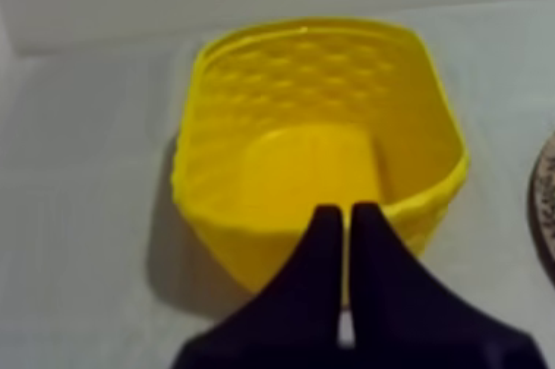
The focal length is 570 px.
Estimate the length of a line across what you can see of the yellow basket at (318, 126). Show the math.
Actual size ≈ 19.8 cm
Opposite edges: (174, 178), (450, 112)
Size in the image = √((450 - 174)² + (178 - 112)²) = 284 px
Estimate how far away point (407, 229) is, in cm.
33.9
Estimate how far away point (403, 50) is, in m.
0.485
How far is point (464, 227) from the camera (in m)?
0.453
